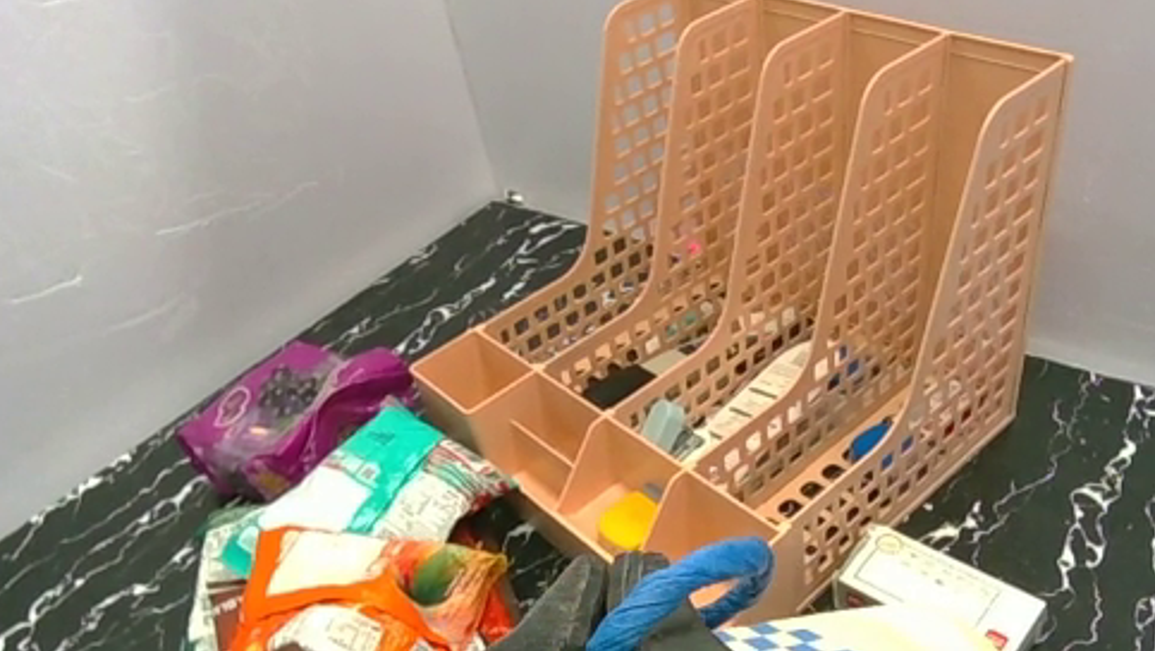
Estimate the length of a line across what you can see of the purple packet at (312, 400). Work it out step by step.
True size ~ 16.8 cm
Edges: (205, 472), (390, 349)
Size in pixels = sqrt((390 - 205)**2 + (472 - 349)**2) = 222 px
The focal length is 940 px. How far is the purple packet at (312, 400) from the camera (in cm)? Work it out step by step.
Distance from the camera = focal length * true size / size in pixels = 940 * 16.8 / 222 = 71.1 cm
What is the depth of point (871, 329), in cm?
66.0
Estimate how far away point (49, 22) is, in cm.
69.6
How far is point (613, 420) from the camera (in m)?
0.63
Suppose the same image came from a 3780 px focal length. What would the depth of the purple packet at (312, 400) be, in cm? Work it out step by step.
Distance from the camera = focal length * true size / size in pixels = 3780 * 16.8 / 222 = 286.1 cm
